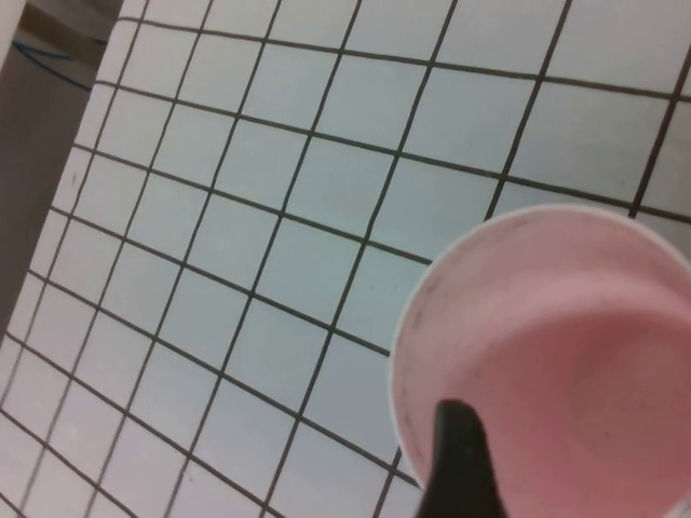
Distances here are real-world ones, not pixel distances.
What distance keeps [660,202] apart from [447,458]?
0.473ft

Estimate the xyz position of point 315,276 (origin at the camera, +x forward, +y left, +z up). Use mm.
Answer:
(256, 8, -4)

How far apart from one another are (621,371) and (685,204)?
0.177ft

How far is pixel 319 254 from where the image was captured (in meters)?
0.26

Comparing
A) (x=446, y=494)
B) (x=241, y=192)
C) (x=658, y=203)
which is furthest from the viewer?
(x=241, y=192)

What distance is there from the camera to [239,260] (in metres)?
0.28

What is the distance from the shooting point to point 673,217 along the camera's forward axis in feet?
0.65

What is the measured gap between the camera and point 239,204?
28.1 cm

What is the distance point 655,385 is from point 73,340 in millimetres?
252

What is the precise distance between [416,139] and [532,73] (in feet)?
0.15

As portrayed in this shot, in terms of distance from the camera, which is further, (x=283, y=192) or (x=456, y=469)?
(x=283, y=192)

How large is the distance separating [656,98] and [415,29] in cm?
9.3

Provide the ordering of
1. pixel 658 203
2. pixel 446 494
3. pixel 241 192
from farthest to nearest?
pixel 241 192 → pixel 658 203 → pixel 446 494

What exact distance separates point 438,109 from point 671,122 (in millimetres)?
77

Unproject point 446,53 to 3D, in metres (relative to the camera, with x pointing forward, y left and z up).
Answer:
(0.245, -0.041, 0.080)

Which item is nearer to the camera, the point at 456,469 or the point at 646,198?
the point at 456,469

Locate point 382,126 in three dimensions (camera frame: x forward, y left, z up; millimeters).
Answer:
(253, -18, 54)

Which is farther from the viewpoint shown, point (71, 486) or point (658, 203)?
point (71, 486)

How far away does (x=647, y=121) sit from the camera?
0.21 meters

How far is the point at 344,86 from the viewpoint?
10.44 inches

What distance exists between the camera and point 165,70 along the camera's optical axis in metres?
0.32

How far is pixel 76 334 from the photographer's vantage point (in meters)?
0.32

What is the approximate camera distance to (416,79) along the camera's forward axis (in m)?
0.25
